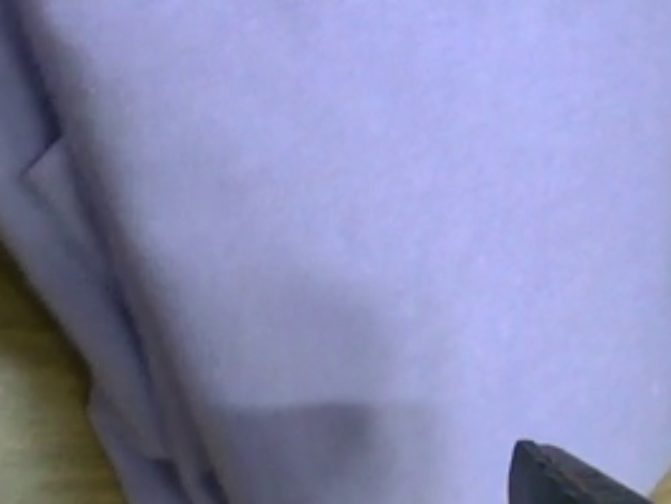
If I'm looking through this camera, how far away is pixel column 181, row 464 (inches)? ~5.7 inches
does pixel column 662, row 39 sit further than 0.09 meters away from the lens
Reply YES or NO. YES
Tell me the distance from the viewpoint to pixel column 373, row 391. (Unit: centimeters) ~15.2 centimeters
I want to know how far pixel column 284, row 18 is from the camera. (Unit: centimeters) ~12.9 centimeters
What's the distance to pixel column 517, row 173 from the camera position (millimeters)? ~173 millimeters
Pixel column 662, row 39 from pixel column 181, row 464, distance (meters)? ~0.125 meters
